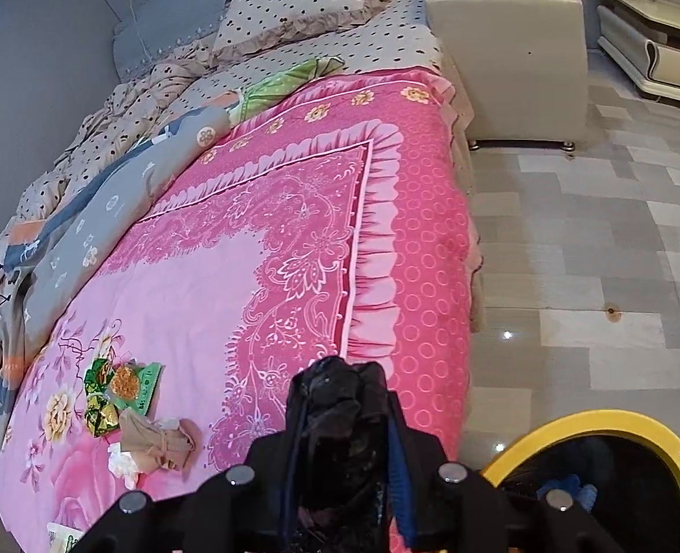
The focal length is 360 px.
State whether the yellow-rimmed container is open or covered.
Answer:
Open
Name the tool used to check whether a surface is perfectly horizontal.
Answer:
A spirit level
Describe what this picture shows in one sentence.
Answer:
A gripper holds a crumpled, shiny black item over a bed with a pink floral cover and some small wrappers and litter on it, beside a yellow-rimmed black container on a grey tiled floor.
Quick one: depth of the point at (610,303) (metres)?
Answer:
About 0.694 metres.
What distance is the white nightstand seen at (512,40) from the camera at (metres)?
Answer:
Somewhere near 0.761 metres.
